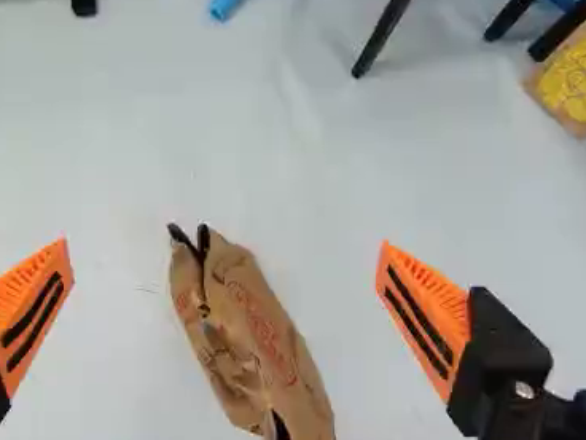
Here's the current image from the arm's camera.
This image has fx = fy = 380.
The z-distance from the camera to the crinkly brown paper bag at (260, 373) is 49.3 centimeters.
Between pixel (185, 150) and pixel (112, 306), the one closer to the camera is pixel (112, 306).
Looking at pixel (382, 129) and the pale blue-grey floor at (99, 126), the camera sits closer to the pale blue-grey floor at (99, 126).
Checking pixel (174, 56) against pixel (85, 217), the farther from the camera turns out to be pixel (174, 56).
Pixel (540, 190) sits 104.2 centimeters from the camera.
The camera is separated from pixel (550, 238) by 100.6 centimeters.
As the crow flies, the crinkly brown paper bag at (260, 373) to the pale blue-grey floor at (99, 126) is 71.6 centimeters.
Straight-line distance, pixel (85, 217) to pixel (550, 238): 108.0 centimeters.
